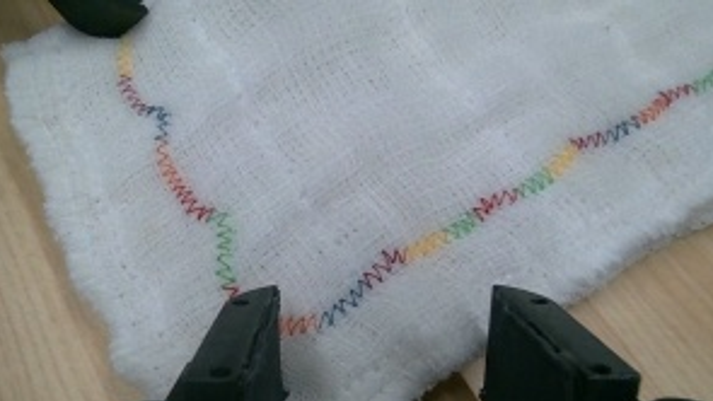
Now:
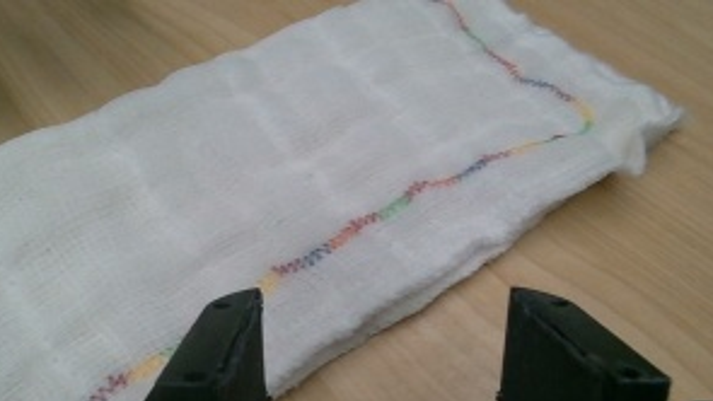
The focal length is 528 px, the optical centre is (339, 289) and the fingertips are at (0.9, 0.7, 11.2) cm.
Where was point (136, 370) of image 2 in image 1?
[414, 247]
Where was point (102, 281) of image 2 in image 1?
[366, 131]
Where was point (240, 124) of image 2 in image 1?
out of view
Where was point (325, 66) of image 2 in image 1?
out of view
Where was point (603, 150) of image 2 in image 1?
out of view
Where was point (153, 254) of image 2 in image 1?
[424, 106]
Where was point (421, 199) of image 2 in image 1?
out of view
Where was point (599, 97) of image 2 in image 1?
out of view
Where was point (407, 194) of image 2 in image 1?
out of view
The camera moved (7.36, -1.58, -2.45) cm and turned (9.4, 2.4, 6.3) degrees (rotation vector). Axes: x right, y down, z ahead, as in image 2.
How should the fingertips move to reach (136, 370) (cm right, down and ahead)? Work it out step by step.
In image 1: (414, 247)
Lens distortion: small
Corrected for the turn = (414, 247) rotated by (-9.4, -2.4, -6.3) degrees = (391, 327)
Shift in x = 391 − 136 = 255 px
Pixels from centre = 391 − 339 = 52 px
Depth = (focal length × move right − pixels from centre × move ahead) / shift = (528 × 7.36 − 52 × (-2.45)) / 255 = (3886.08 − (-127.4)) / 255 = 4013.48 / 255 = 15.7 cm
Right of the camera = (x − centre x) × depth / focal length = (136 − 339) × 15.7 / 528 = -6.0 cm
Down from the camera = (y − centre y) × depth / focal length = (370 − 289) × 15.7 / 528 = 2.4 cm
Offset = (right, down, depth) − fingertips = (-6.0, 2.4, 15.7) − (0.9, 0.7, 11.2) = (-6.9, 1.7, 4.5) cm
Between the fingers? no
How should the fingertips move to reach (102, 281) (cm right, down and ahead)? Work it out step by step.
In image 1: (366, 131)
Lens distortion: small
Corrected for the turn = (366, 131) rotated by (-9.4, -2.4, -6.3) degrees = (331, 221)
Shift in x = 331 − 102 = 229 px
Pixels from centre = 331 − 339 = -8 px
Depth = (focal length × move right − pixels from centre × move ahead) / shift = (528 × 7.36 − (-8) × (-2.45)) / 229 = (3886.08 − 19.6) / 229 = 3866.48 / 229 = 16.9 cm
Right of the camera = (x − centre x) × depth / focal length = (102 − 339) × 16.9 / 528 = -7.6 cm
Down from the camera = (y − centre y) × depth / focal length = (281 − 289) × 16.9 / 528 = -0.3 cm
Offset = (right, down, depth) − fingertips = (-7.6, -0.3, 16.9) − (0.9, 0.7, 11.2) = (-8.5, -1.0, 5.7) cm
Between the fingers? no
